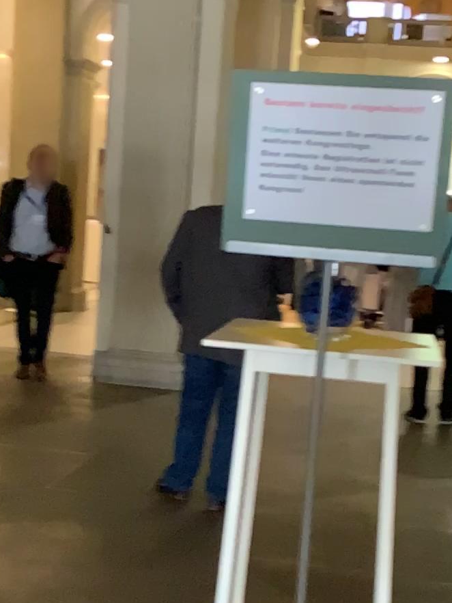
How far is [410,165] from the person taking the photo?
237 cm

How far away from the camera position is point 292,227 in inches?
95.5

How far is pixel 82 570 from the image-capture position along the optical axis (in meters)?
4.34

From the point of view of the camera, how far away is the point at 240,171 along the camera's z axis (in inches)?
96.4

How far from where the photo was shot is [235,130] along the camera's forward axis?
8.02ft

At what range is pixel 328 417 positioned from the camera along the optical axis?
249 centimetres

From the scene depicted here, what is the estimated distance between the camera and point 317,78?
2.39 metres

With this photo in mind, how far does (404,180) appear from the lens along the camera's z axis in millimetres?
2380

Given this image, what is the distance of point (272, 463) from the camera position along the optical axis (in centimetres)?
253
